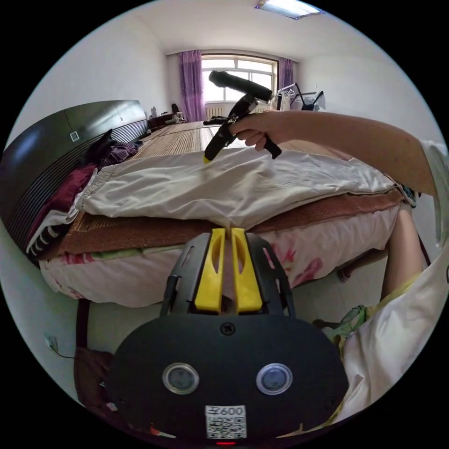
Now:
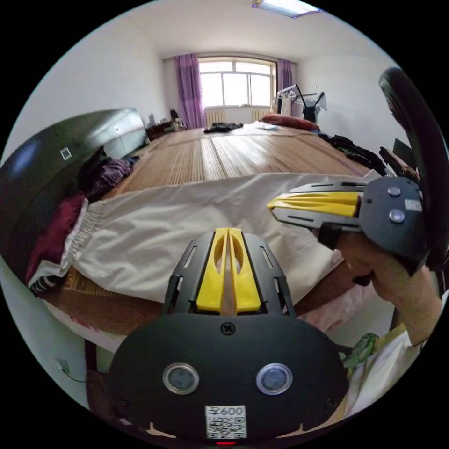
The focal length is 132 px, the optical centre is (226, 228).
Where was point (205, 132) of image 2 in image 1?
[204, 123]
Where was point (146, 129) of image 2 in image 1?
[148, 120]
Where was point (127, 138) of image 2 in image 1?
[130, 128]
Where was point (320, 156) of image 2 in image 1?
[309, 144]
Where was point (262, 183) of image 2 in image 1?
[248, 153]
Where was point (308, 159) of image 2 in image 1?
[296, 144]
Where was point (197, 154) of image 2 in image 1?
[196, 138]
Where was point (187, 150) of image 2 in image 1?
[187, 136]
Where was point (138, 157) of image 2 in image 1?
[141, 142]
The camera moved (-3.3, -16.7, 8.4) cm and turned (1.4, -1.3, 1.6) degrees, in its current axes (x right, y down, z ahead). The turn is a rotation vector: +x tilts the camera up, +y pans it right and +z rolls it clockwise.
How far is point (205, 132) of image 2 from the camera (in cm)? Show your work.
Match in image 1: (204, 123)
Lens distortion: too large to triangulate
Depth by eye: about 158.4 cm
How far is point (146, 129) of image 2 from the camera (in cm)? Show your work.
Match in image 1: (148, 120)
Lens distortion: too large to triangulate
Depth by eye: about 218.9 cm
